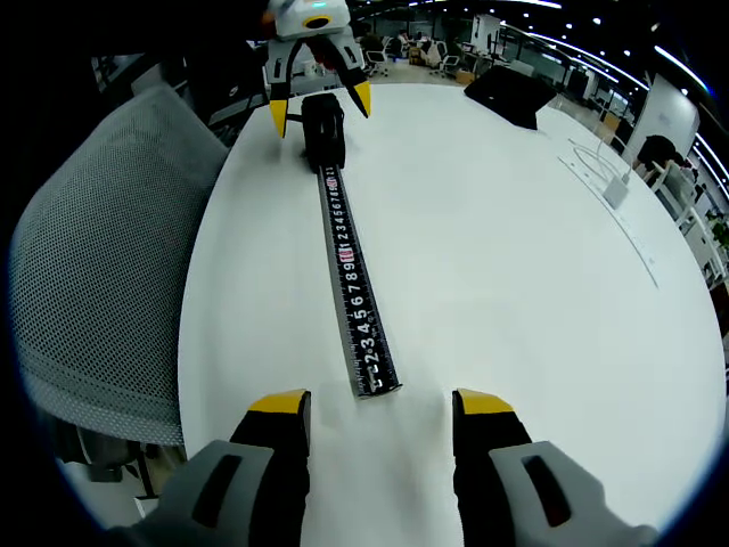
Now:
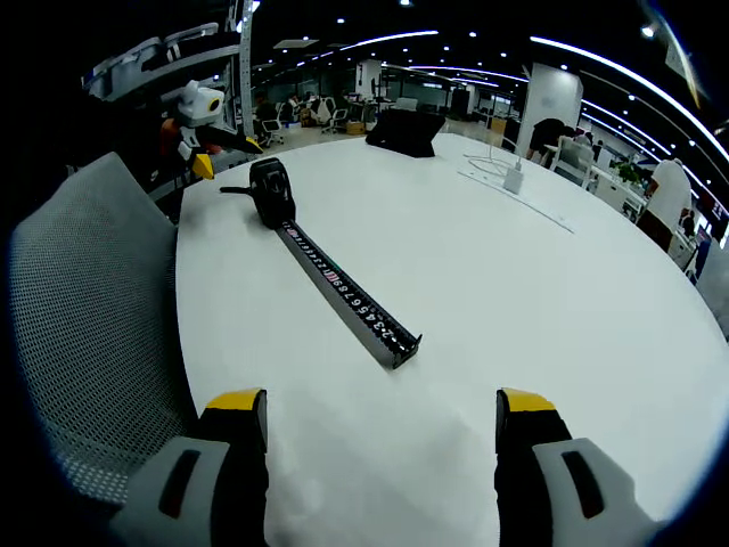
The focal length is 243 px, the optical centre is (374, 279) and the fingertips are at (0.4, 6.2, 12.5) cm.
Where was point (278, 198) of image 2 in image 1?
[325, 139]
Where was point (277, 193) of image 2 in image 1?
[322, 134]
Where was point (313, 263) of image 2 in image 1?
[333, 231]
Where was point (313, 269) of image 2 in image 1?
[331, 239]
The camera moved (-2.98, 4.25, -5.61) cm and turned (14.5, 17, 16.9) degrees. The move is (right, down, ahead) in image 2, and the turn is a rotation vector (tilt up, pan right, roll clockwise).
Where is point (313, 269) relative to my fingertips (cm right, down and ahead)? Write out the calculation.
In image 1: (331, 239)
Lens distortion: small
Corrected for the turn = (331, 239) rotated by (-14.5, -17, -16.9) degrees = (249, 327)
Disparity in x = 249 - 313 = -64 px
Pixels from centre = 249 - 374 = -125 px
Depth = (focal length · move right - pixels from centre · move ahead) / disparity = (243 · (-2.98) - (-125) · (-5.61)) / (-64) = (-724.14 - 701.25) / (-64) = -1425.39 / (-64) = 22.3 cm
Right of the camera ≈ -5.7 cm
Down from the camera ≈ -1.0 cm
From the fingertips = (right, down, depth) - fingertips = (-5.7, -1.0, 22.3) - (0.4, 6.2, 12.5) = (-6.1, -7.2, 9.8) cm
Would closing now pinch that exact spot? no
